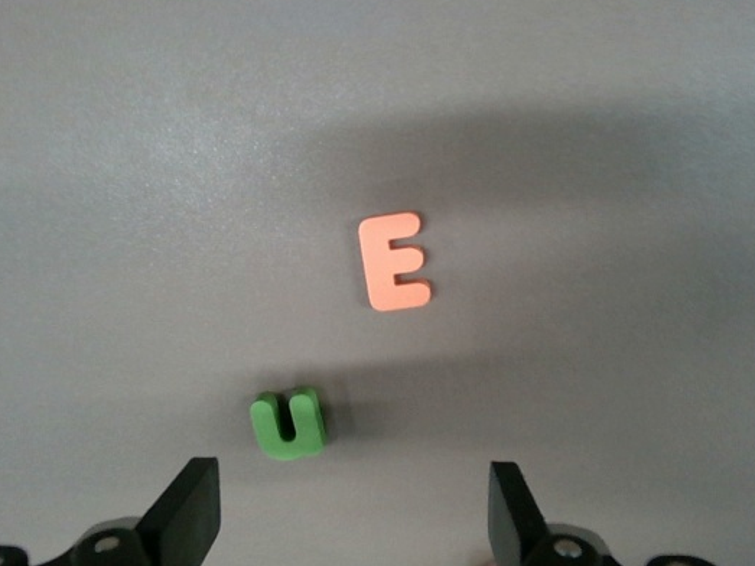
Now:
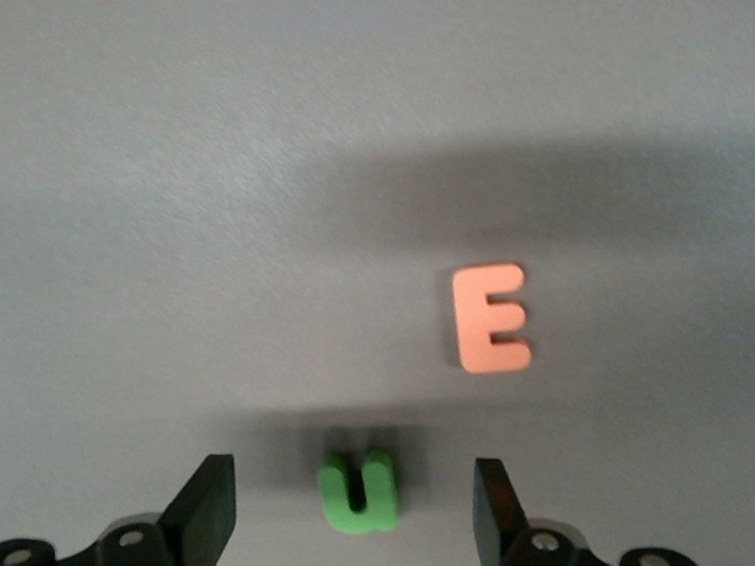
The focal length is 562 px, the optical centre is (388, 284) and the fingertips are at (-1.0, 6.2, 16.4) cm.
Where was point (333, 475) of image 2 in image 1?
[263, 408]
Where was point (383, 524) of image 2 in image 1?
[311, 451]
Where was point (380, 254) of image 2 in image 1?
[295, 209]
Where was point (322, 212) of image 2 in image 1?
[251, 177]
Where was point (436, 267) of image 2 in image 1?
[345, 219]
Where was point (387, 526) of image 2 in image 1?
[315, 452]
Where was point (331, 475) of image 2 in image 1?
[261, 408]
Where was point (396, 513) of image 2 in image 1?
[322, 440]
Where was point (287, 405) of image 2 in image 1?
[224, 353]
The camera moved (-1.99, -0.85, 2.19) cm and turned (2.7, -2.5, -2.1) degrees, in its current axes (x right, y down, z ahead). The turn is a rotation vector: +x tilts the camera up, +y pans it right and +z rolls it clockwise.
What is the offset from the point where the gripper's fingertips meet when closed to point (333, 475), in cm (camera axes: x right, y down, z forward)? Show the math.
Same point in image 1: (263, 408)
Lens distortion: small
Without the rotation = (263, 408) rotated by (-2.7, 2.5, 2.1) degrees = (282, 431)
Shift in x = 282 - 333 = -51 px
Pixels from centre = 282 - 388 = -106 px
Depth = (focal length * move right - pixels from centre * move ahead) / shift = (562 * (-1.99) - (-106) * 2.19) / (-51) = (-1118.38 - (-232.14)) / (-51) = -886.24 / (-51) = 17.4 cm
Right of the camera = (x - centre x) * depth / focal length = (333 - 388) * 17.4 / 562 = -1.7 cm
Down from the camera = (y - centre y) * depth / focal length = (475 - 284) * 17.4 / 562 = 5.9 cm
From the fingertips = (right, down, depth) - fingertips = (-1.7, 5.9, 17.4) - (-1.0, 6.2, 16.4) = (-0.7, -0.3, 1.0) cm
Would the fingertips close on that exact spot? maybe
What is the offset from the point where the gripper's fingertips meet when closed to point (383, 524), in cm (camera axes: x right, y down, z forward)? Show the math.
Same point in image 1: (311, 451)
Lens distortion: small
Without the rotation = (311, 451) rotated by (-2.7, 2.5, 2.1) degrees = (328, 477)
Shift in x = 328 - 383 = -55 px
Pixels from centre = 328 - 388 = -60 px
Depth = (focal length * move right - pixels from centre * move ahead) / shift = (562 * (-1.99) - (-60) * 2.19) / (-55) = (-1118.38 - (-131.4)) / (-55) = -986.98 / (-55) = 17.9 cm
Right of the camera = (x - centre x) * depth / focal length = (383 - 388) * 17.9 / 562 = -0.2 cm
Down from the camera = (y - centre y) * depth / focal length = (524 - 284) * 17.9 / 562 = 7.6 cm
From the fingertips = (right, down, depth) - fingertips = (-0.2, 7.6, 17.9) - (-1.0, 6.2, 16.4) = (0.8, 1.4, 1.5) cm
Would the fingertips close on that exact spot? maybe
